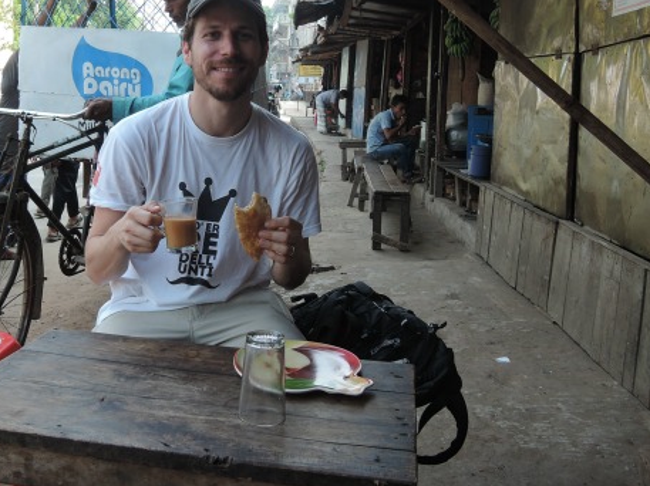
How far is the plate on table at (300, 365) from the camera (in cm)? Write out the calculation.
Opposite edges: (233, 365), (360, 369)
True size ≈ 32.7 cm
Size in the image = √((360 − 233)² + (369 − 365)²) = 127 px
Focal length ≈ 690 px
Distance = focal length × true size ÷ size in the image = 690 × 32.7 ÷ 127 = 177.7 cm
